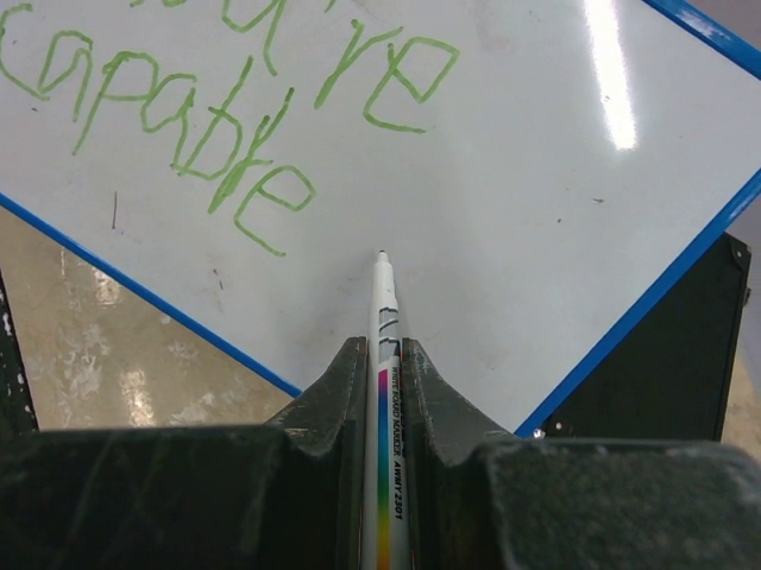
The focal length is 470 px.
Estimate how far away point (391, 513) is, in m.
0.094
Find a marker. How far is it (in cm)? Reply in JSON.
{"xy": [384, 511], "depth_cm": 9.4}
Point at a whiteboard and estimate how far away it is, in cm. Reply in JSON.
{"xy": [535, 153], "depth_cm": 16.8}
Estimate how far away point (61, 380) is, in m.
0.367
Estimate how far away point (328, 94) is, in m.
0.171
